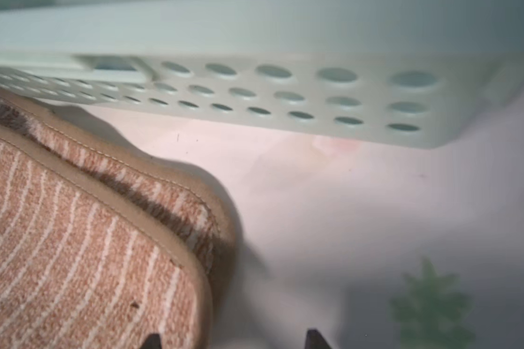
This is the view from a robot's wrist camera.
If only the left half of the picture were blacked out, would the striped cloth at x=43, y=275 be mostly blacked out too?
yes
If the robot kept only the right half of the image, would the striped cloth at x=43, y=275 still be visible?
no
